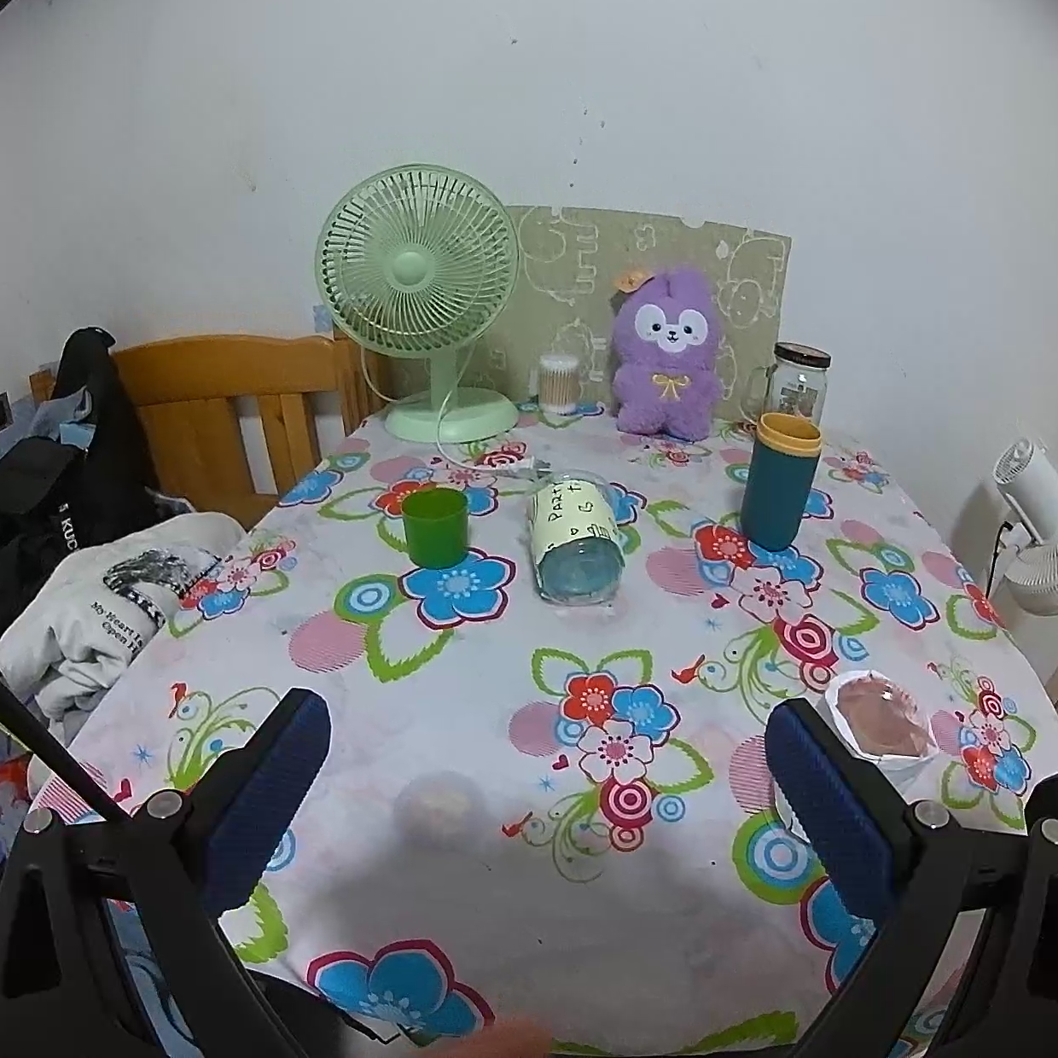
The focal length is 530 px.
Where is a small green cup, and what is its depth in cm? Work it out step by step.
Pixel: (434, 527)
Opposite edges: (404, 527), (467, 527)
Span in the image = 467 - 404 = 63 px
Real span ≈ 4.9 cm
Distance = focal length * real span / span in the image = 530 * 4.9 / 63 = 41.2 cm
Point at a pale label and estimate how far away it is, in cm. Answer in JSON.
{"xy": [572, 531], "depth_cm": 33.9}
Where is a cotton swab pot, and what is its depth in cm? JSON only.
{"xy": [558, 385], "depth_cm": 68.9}
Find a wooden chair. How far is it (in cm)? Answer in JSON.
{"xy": [232, 410], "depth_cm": 78.4}
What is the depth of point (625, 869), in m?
0.208
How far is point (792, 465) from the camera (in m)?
0.387
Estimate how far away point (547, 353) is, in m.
0.708
